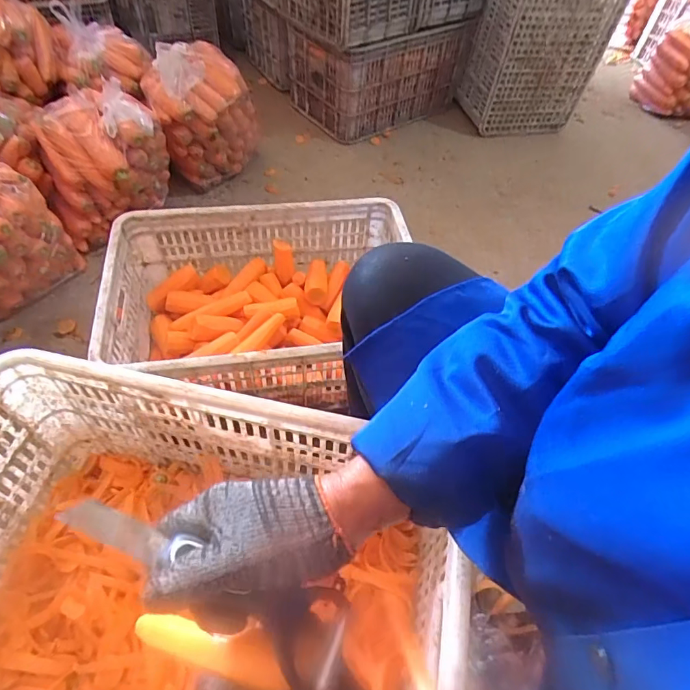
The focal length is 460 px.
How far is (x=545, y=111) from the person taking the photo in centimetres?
161.9

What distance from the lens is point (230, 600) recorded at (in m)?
0.277

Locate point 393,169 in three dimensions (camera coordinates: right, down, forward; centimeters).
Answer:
(14.8, -53.6, 140.7)

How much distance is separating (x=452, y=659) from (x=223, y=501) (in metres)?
0.272

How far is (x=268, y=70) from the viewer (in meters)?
2.015

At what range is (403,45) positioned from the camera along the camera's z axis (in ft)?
4.826

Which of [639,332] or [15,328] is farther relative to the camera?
[15,328]

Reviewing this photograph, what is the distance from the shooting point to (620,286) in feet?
0.909

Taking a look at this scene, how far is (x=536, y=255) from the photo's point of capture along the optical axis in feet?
3.928

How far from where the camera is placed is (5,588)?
0.660 m

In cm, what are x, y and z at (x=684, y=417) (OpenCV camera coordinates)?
(13.3, 2.8, 18.1)

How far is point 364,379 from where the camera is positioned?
1.546 ft

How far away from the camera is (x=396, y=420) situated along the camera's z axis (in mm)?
329

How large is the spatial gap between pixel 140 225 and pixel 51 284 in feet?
1.234

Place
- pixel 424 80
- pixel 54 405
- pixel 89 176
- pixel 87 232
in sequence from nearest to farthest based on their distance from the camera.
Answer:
pixel 54 405 → pixel 89 176 → pixel 87 232 → pixel 424 80

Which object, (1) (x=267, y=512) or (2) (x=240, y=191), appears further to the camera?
(2) (x=240, y=191)

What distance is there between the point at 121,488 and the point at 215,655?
488 millimetres

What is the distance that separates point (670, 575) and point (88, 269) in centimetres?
127.4

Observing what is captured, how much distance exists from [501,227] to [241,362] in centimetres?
92.5

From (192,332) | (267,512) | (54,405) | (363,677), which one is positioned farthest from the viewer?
(192,332)

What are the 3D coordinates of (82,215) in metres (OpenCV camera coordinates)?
(-0.631, -0.312, 1.112)

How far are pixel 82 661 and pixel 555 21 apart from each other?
1833 mm
